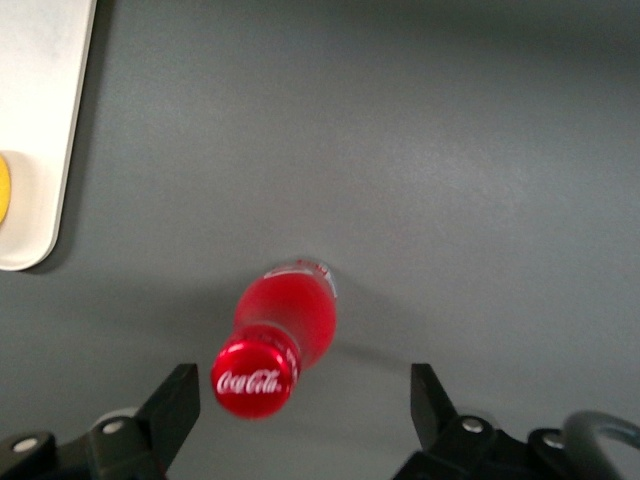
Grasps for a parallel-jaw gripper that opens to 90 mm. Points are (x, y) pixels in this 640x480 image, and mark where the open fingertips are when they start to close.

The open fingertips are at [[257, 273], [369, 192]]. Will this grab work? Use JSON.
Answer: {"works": false, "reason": "misses"}

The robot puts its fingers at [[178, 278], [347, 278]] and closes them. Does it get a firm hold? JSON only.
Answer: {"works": false, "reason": "slips"}

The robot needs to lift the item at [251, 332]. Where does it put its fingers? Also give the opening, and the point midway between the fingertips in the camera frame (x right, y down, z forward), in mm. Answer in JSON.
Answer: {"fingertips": [[209, 318], [324, 378]], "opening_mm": 49, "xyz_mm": [-22, 41, 147]}

